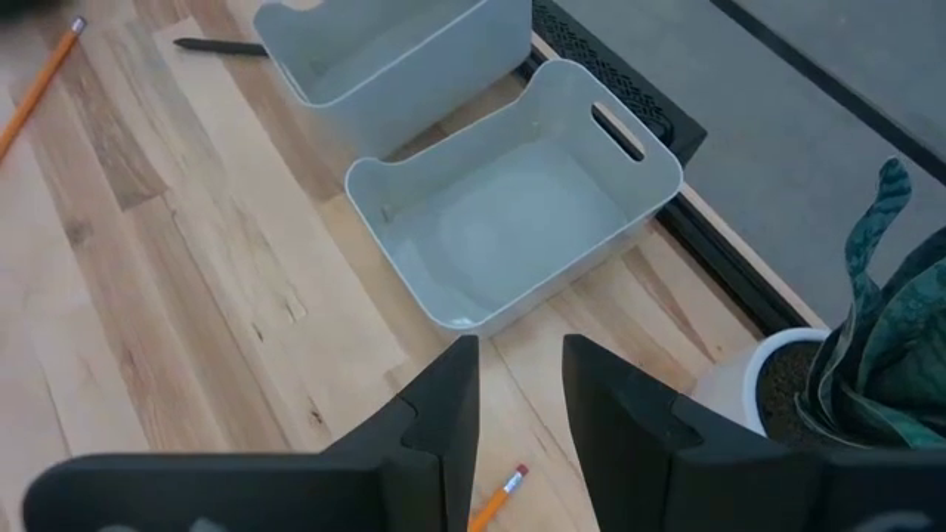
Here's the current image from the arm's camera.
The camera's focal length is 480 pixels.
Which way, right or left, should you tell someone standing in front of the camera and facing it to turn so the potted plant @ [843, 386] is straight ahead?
left
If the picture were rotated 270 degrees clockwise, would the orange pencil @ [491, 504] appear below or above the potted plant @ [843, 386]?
below
